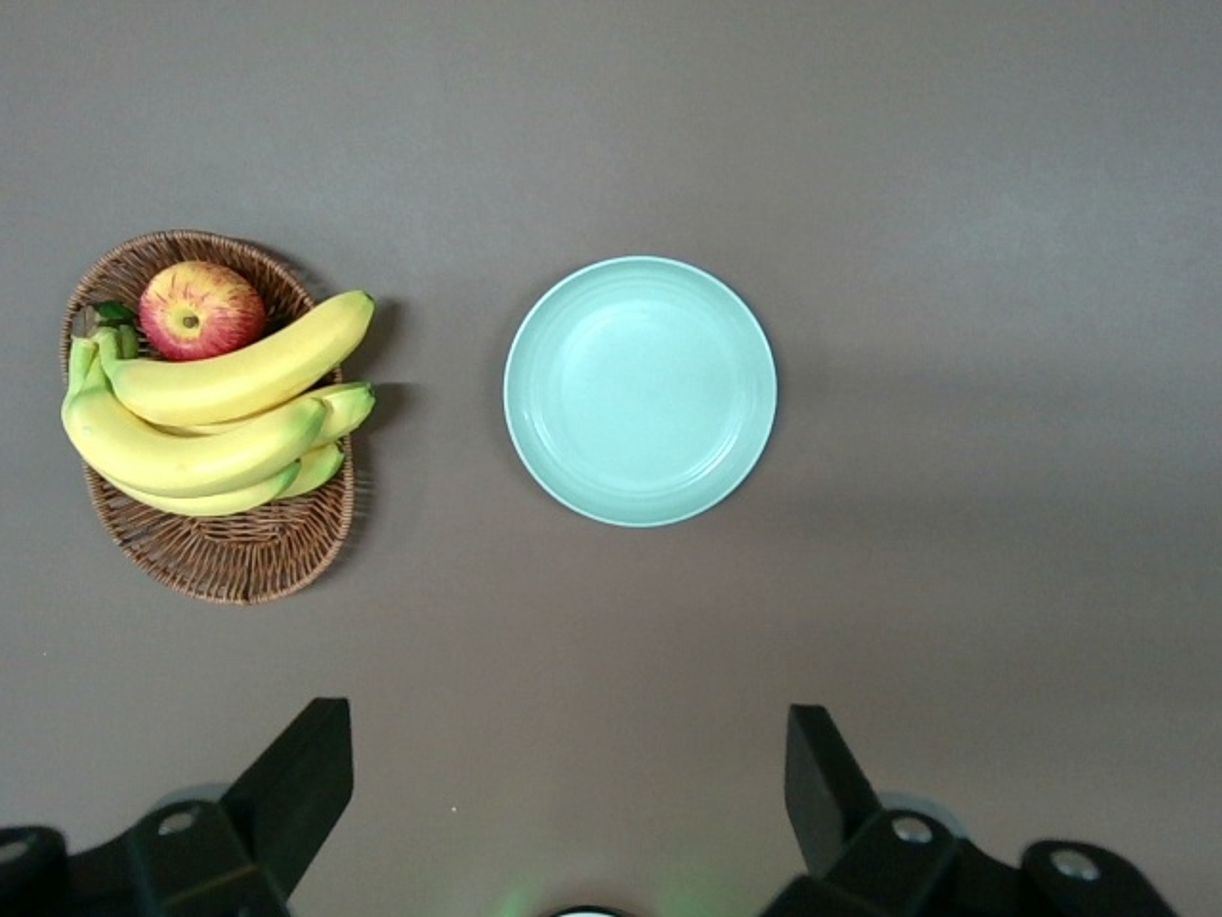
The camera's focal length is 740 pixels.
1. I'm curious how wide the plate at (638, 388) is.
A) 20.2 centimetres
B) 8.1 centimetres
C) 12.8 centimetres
A
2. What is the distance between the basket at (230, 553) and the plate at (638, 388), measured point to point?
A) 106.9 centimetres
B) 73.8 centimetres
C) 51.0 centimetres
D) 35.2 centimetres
D
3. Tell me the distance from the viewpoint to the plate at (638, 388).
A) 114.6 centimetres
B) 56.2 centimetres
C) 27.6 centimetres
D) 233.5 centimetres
B
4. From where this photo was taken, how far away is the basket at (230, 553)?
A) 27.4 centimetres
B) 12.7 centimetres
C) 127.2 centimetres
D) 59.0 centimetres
D
